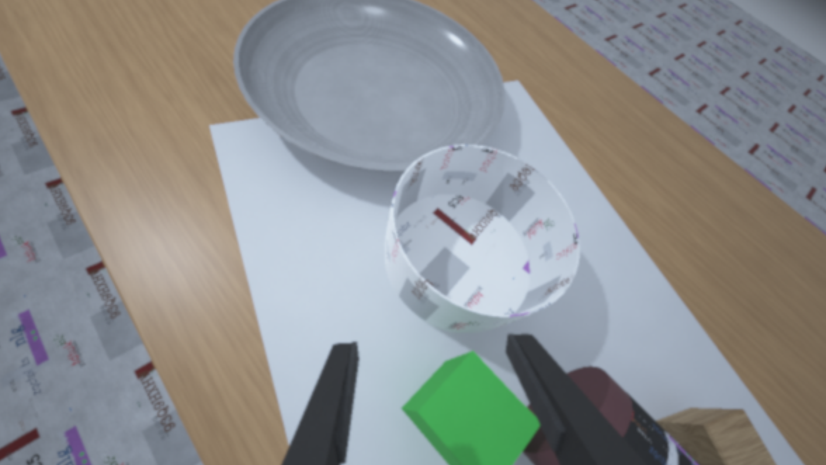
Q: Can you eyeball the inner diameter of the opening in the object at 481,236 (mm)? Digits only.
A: 124
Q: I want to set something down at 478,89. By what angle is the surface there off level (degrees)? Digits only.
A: 36
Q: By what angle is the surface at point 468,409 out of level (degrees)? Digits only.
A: 0
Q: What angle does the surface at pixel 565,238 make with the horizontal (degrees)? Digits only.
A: 90
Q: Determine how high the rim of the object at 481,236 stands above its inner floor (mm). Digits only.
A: 56
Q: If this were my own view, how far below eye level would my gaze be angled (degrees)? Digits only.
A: 59
